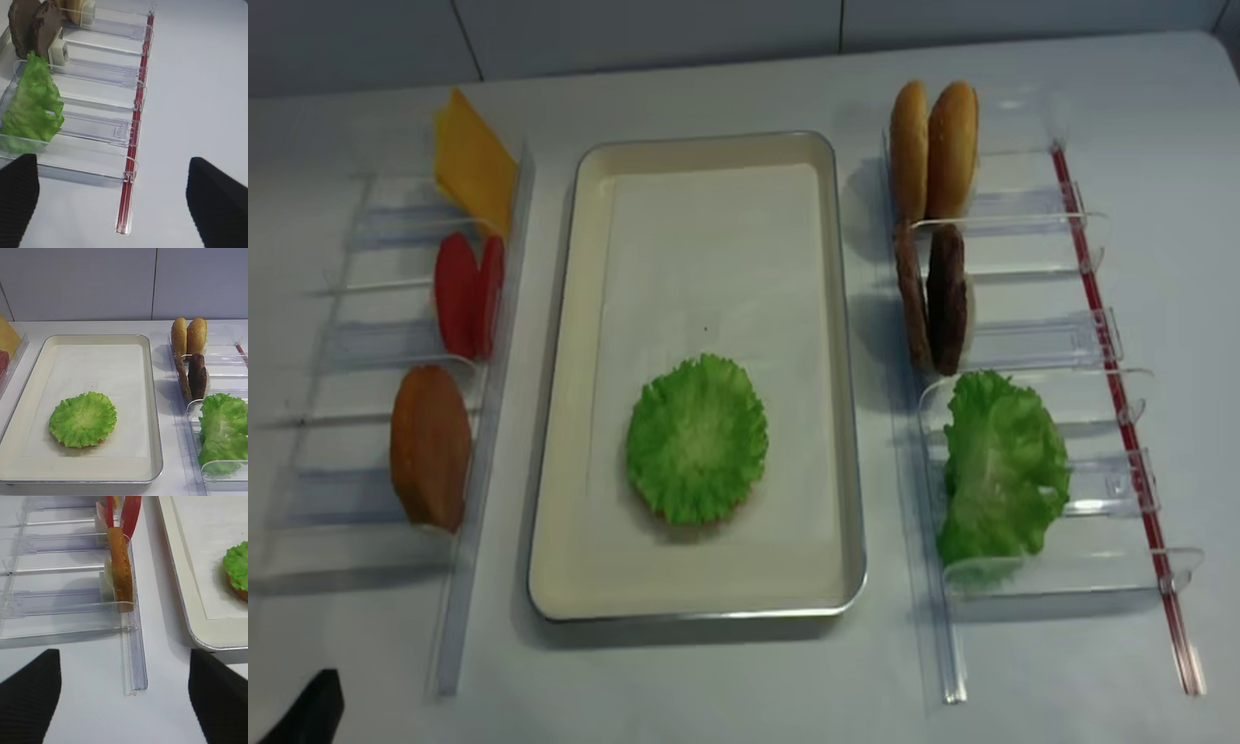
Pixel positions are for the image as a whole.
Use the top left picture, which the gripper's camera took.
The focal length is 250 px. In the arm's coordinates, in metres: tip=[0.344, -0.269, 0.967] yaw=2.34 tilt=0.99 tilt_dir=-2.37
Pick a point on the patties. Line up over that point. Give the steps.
Patties: at (35, 28)
Where the gripper would land: (113, 236)
Gap right in the image ≈ -0.099 m
Gap up in the image ≈ 0.217 m
Image right, in the arm's axes = (cos(yaw), sin(yaw)) = (cos(2.34), sin(2.34)) = (-0.696, 0.718)
Image up, in the arm's axes = (-sin(yaw), cos(yaw)) = (-0.718, -0.696)
Move = gap right · image right + gap up · image up = -0.099 · (-0.696, 0.718) + 0.217 · (-0.718, -0.696) = (-0.087, -0.222) m
New position = tip + move = (0.344, -0.269) + (-0.087, -0.222) = (0.257, -0.491) m
Distance to move = √((-0.087)² + (-0.222)²) = 0.238 m
Already lined up (within 0.02 m)? 0.238 ≥ 0.02, so no
